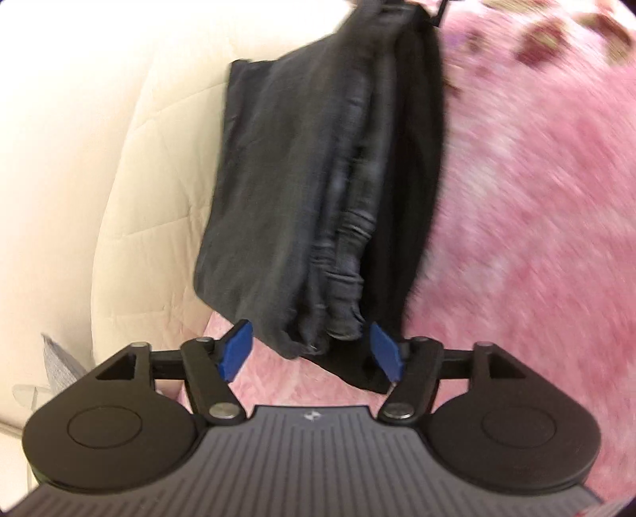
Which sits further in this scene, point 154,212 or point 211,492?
point 154,212

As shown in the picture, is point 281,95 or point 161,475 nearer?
point 161,475

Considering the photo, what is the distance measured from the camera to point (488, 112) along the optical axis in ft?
0.640

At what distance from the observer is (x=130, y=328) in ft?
1.721

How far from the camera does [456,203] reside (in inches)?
8.45

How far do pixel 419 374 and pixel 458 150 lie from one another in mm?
210

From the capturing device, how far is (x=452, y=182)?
0.722 feet

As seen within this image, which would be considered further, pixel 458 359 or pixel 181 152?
pixel 181 152

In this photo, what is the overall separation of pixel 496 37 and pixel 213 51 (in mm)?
338

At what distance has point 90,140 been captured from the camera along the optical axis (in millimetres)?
454

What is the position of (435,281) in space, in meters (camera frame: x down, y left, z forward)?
(0.015, -0.091, 0.217)

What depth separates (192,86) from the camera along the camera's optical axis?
0.329m

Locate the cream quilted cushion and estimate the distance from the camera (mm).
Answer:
(131, 151), 375 mm

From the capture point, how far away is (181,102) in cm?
33.9

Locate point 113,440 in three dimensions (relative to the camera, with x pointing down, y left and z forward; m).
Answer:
(0.038, 0.043, 0.044)

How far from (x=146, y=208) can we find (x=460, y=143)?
0.434 m

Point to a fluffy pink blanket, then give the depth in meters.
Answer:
(537, 207), 0.158 meters

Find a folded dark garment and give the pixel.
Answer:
[310,191]

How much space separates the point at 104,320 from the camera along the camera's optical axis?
52.4 centimetres

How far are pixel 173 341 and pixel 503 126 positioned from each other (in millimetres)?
637
